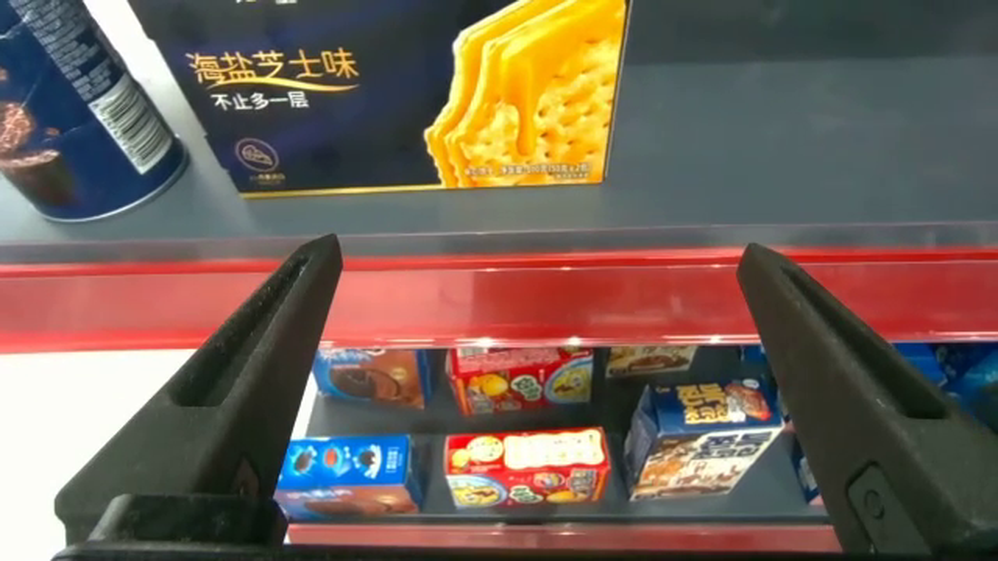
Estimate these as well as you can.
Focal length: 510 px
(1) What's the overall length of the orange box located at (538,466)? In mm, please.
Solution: about 146 mm
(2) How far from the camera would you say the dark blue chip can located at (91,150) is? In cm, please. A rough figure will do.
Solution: about 20 cm
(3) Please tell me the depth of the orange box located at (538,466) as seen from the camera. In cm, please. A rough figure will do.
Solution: about 45 cm
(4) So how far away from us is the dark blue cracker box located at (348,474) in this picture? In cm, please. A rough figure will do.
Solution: about 45 cm
